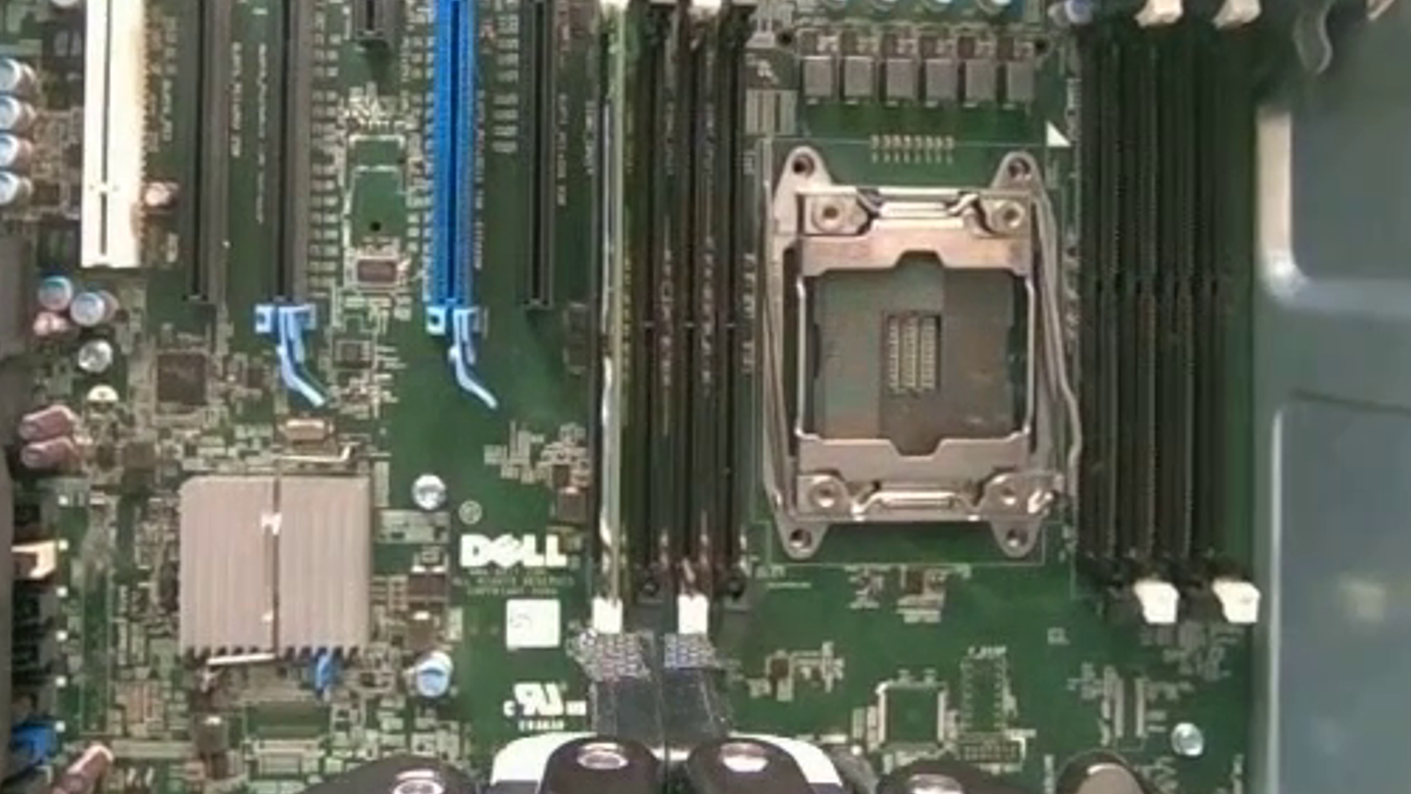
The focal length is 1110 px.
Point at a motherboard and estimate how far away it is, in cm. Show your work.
Position in the image: (575, 212)
Edges: (36, 323), (1244, 281)
Size in pixels = sqrt((1244 - 36)^2 + (323 - 281)^2) = 1209 px
Physical size: about 30.2 cm
Depth = focal length * physical size / size in pixels = 1110 * 30.2 / 1209 = 27.7 cm
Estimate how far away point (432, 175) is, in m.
0.272
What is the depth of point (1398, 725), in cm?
24.0
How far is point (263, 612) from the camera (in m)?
0.266
